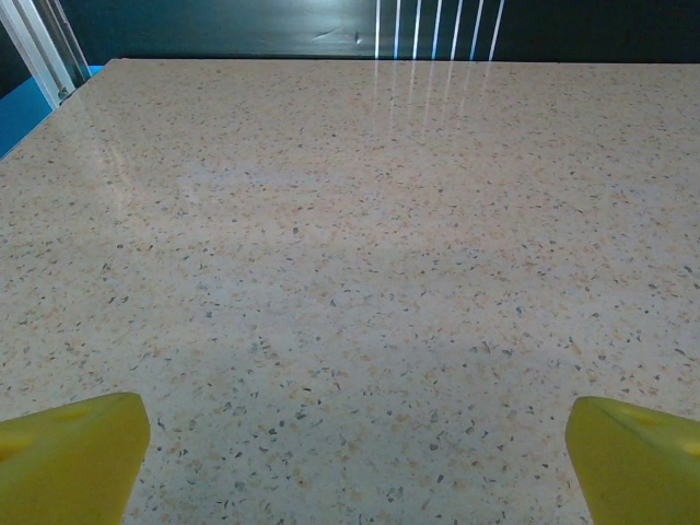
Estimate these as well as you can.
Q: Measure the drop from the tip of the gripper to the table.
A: The tips are 0.076 m up.
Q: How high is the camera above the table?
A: The camera is at 0.167 m.
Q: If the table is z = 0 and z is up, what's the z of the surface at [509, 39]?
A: It's 0.017 m up.
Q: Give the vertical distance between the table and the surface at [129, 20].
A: Its height is 0.031 m.
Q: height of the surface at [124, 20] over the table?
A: Its height is 0.031 m.
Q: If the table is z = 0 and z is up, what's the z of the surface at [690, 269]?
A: Its height is 0.000 m.
